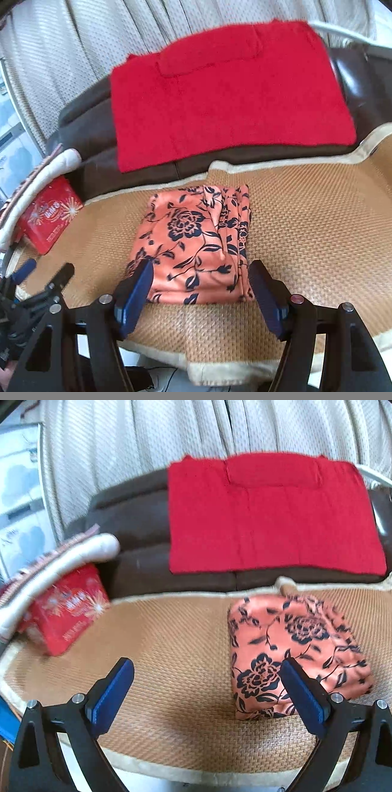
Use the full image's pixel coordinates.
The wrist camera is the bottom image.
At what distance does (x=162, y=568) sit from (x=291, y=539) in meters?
0.478

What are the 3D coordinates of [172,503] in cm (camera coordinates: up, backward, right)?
(36.4, -65.7, -9.5)

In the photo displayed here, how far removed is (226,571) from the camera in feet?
2.074

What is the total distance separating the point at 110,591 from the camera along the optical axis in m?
0.752

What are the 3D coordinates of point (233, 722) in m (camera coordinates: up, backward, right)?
(-0.202, -0.242, 0.058)

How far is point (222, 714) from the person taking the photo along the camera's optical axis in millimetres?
259

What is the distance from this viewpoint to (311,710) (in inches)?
2.40

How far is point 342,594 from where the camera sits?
1.485 ft

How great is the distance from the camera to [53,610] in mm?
442

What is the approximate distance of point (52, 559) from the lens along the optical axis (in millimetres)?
413

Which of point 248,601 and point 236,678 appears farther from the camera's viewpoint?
point 248,601

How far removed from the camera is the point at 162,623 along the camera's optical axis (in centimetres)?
49.5

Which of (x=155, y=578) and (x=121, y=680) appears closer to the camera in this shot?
(x=121, y=680)

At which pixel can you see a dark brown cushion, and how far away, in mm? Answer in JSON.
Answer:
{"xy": [134, 520], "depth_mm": 726}

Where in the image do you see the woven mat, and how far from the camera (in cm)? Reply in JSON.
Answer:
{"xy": [170, 641], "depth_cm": 42.9}

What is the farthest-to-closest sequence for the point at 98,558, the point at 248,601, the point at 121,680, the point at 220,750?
the point at 98,558
the point at 248,601
the point at 220,750
the point at 121,680

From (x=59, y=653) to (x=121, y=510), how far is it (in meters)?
0.651

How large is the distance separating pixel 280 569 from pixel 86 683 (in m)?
0.674

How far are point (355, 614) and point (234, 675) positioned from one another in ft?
1.228
